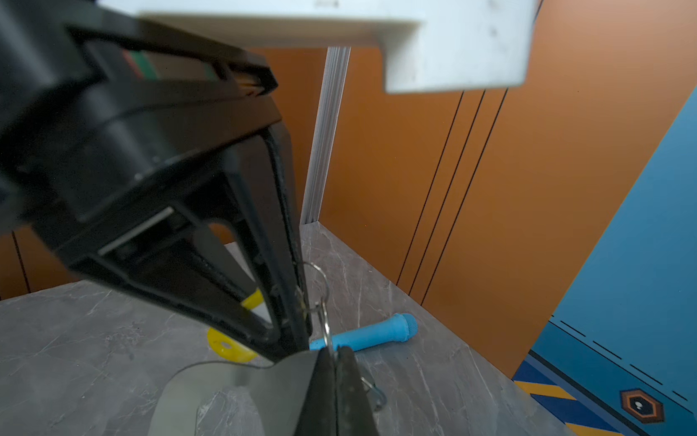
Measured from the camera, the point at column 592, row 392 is 48.9 cm away.
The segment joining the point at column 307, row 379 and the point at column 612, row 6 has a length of 57.2 cm.
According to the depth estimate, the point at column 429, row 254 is 64.9 cm from the camera.
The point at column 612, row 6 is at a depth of 38.7 cm.
